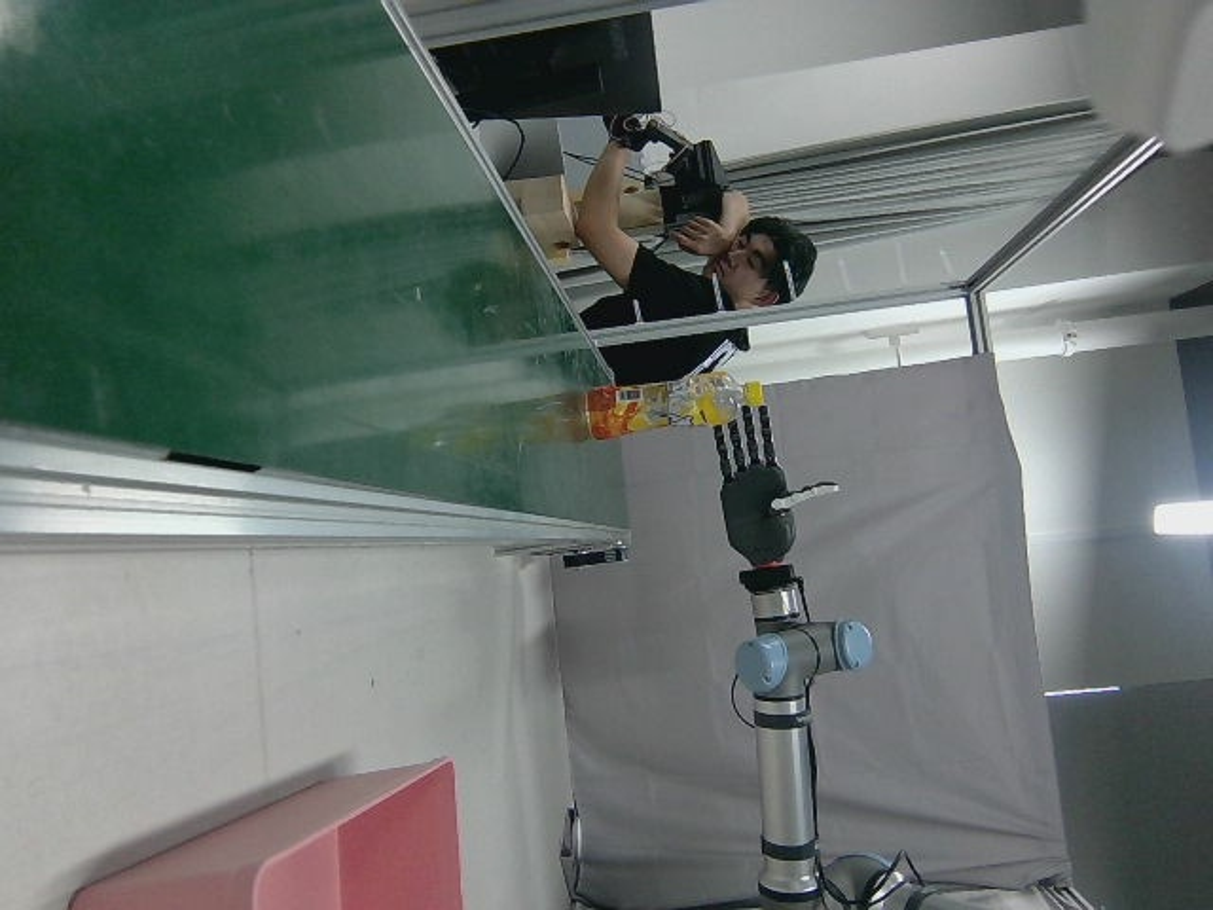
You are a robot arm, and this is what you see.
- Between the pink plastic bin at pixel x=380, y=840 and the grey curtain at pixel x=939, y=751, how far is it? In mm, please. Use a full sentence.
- From the grey curtain at pixel x=939, y=751 to the pink plastic bin at pixel x=380, y=840 it is 1279 millimetres.
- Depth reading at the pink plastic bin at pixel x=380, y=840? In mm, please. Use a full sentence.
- Seen from the camera, the pink plastic bin at pixel x=380, y=840 lies at a depth of 712 millimetres.
